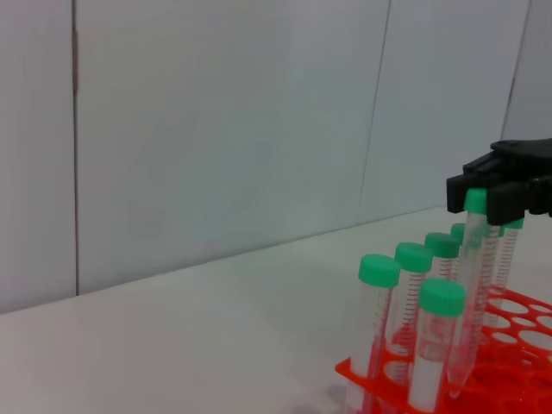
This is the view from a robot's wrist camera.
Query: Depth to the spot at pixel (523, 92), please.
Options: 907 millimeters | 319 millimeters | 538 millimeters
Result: 907 millimeters
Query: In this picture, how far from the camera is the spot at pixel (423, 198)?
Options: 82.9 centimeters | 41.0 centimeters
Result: 82.9 centimeters
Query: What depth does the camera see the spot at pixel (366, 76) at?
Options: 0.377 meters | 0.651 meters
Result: 0.651 meters
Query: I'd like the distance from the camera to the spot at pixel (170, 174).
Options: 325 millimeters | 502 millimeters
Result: 502 millimeters
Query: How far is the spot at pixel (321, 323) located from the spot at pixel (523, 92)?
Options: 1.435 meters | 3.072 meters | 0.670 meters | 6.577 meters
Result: 0.670 meters
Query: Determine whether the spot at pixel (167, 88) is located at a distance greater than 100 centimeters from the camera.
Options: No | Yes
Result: No
